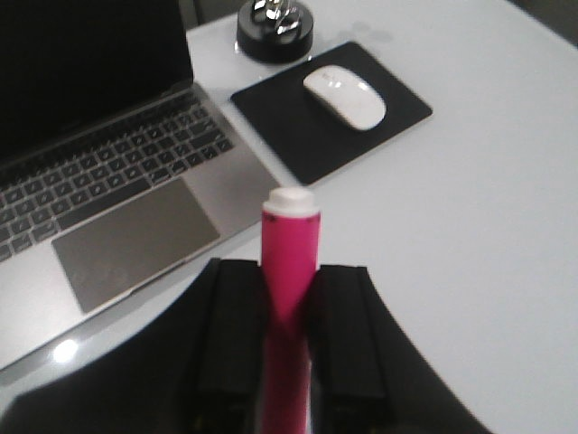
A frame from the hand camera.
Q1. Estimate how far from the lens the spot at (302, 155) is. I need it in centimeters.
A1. 51.6 centimeters.

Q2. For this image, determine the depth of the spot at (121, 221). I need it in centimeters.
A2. 44.1 centimeters.

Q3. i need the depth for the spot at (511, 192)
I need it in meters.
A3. 0.508 meters.

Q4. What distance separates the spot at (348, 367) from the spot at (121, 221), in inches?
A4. 15.9 inches.

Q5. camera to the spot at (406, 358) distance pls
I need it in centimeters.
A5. 8.1 centimeters.

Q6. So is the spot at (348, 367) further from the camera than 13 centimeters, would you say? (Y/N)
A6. N.

